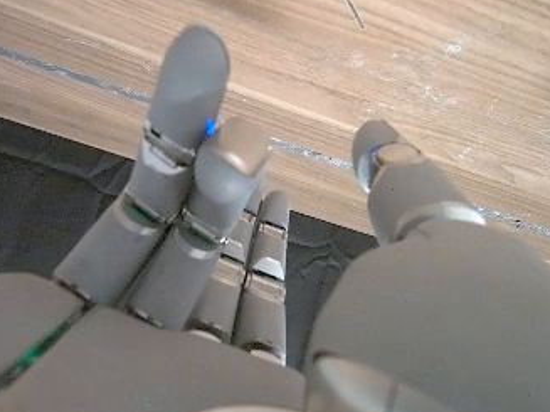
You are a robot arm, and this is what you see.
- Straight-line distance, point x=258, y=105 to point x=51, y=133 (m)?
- 0.411 meters
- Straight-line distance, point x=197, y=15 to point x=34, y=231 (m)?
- 0.467 meters
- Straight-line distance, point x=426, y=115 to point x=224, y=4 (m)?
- 0.156 meters
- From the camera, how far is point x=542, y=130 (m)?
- 0.272 meters
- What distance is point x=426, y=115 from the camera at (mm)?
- 285 millimeters
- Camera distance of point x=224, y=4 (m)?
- 0.224 meters
